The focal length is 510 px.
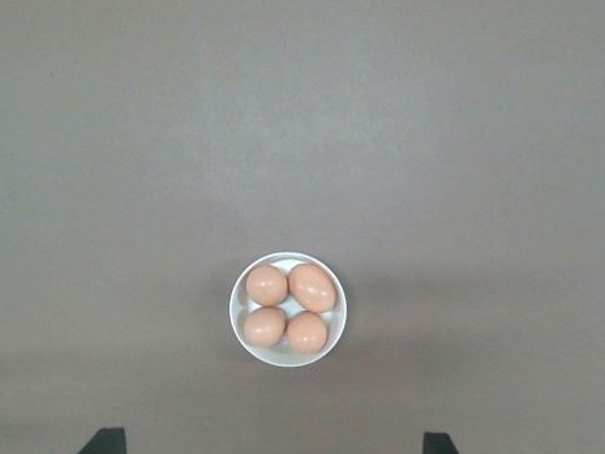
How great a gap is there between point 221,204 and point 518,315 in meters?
0.348

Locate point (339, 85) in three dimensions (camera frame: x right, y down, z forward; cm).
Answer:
(3.9, -14.8, 54.0)

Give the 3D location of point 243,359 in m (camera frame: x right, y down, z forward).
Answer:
(-0.067, 0.150, 0.563)

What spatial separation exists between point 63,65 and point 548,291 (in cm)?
57.8

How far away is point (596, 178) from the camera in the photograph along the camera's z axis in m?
0.533

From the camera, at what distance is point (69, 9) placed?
1.798 feet

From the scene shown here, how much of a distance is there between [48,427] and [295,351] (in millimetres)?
314

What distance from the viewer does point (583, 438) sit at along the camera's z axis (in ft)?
1.804

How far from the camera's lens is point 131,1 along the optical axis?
1.786 ft

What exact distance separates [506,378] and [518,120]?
283 mm

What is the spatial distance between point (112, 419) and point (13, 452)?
0.129 metres

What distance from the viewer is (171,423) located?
57.2 cm

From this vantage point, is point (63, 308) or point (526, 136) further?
point (63, 308)

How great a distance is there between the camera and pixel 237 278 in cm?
55.7

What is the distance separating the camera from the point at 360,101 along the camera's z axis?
1.770 feet

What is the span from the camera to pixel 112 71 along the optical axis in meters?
0.550

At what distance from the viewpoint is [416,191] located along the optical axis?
0.543 m

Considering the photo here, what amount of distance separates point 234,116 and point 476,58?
26.1 cm

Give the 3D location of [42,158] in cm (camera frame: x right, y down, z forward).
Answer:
(-28.4, -7.4, 55.9)
